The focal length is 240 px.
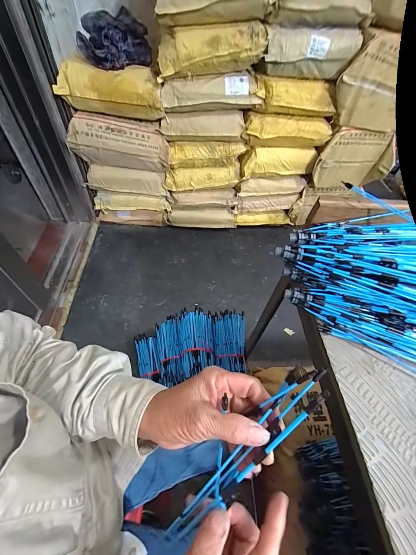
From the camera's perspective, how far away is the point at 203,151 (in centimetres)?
121.5

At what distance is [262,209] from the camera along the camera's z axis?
1461mm

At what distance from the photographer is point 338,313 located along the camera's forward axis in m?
0.342

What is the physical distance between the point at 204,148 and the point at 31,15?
72.5 centimetres

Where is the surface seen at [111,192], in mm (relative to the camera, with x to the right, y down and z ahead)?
(-523, -457, 1310)

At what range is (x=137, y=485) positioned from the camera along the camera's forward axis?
0.393 meters

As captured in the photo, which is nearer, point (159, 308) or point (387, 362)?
point (387, 362)

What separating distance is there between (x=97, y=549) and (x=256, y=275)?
1207 mm

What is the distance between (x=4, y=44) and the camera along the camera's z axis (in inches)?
31.64

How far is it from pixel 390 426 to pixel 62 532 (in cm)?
34.6

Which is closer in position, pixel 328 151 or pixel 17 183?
pixel 328 151

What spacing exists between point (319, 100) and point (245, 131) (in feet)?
1.081

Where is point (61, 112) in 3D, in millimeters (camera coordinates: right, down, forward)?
(-621, -700, 1030)

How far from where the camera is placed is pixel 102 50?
2.996 ft

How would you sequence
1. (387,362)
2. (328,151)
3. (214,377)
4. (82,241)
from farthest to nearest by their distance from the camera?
(82,241) → (328,151) → (387,362) → (214,377)

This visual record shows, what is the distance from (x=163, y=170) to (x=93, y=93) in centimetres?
41.4

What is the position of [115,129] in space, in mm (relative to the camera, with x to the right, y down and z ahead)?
(-422, -675, 1105)

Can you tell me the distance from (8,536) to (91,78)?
1.288 m

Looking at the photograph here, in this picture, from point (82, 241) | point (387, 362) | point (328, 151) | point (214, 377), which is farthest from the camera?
point (82, 241)

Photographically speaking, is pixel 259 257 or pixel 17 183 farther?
pixel 17 183

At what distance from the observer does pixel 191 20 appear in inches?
34.57

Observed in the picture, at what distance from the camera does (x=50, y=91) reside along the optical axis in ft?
3.135

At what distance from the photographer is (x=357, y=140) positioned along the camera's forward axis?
3.848ft
